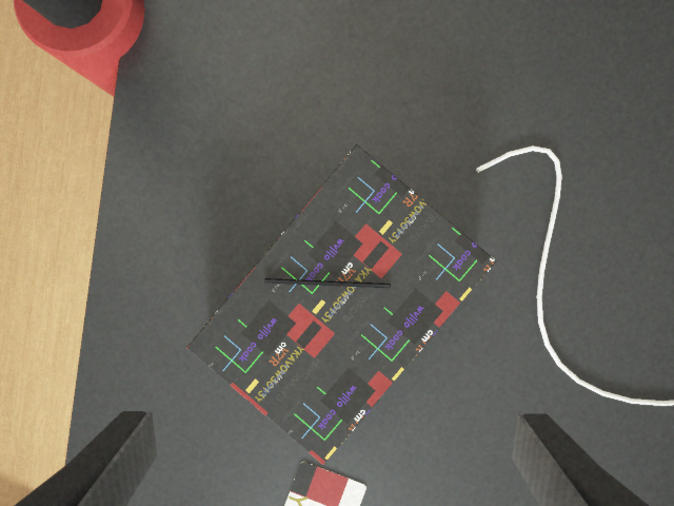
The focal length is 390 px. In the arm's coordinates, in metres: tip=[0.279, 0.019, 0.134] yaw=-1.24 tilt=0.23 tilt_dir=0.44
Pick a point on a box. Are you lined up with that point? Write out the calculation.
Box: pixel (339, 330)
Going straight down, the gripper lands at: (341, 317)
Offset right in the image ≈ -0.002 m
Offset up in the image ≈ -0.008 m
Image right, in the arm's axes = (cos(yaw), sin(yaw)) = (cos(-1.24), sin(-1.24)) = (0.325, -0.946)
Image up, in the arm's axes = (-sin(yaw), cos(yaw)) = (0.946, 0.325)
Move = offset right × image right + offset up × image up = -0.002 × (0.325, -0.946) + (-0.008) × (0.946, 0.325) = (-0.008, -0.001) m
Target = tip + move = (0.279, 0.019) + (-0.008, -0.001) = (0.271, 0.018) m
Length of the move = √((-0.008)² + (-0.001)²) = 0.008 m
Lined up (within 0.02 m)? 0.008 < 0.02, so yes
